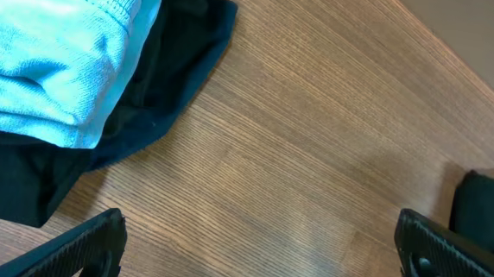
Q: Give me the fingertip distance to the light-blue garment near [56, 54]. Roughly is fine.
A: 0.10 m
